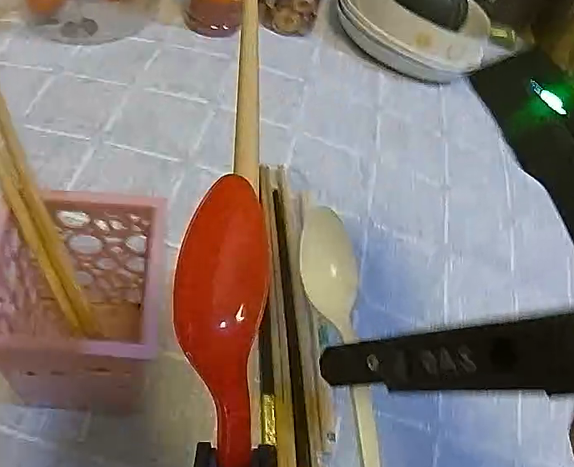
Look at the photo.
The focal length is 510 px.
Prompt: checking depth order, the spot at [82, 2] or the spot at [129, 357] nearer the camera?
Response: spot at [129, 357]

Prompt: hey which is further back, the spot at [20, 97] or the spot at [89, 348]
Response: spot at [20, 97]

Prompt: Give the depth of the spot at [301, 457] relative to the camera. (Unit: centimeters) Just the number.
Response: 26.8

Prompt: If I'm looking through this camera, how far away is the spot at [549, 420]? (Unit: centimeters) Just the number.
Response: 33.3

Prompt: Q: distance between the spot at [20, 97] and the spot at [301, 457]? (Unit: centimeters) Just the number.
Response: 34.6

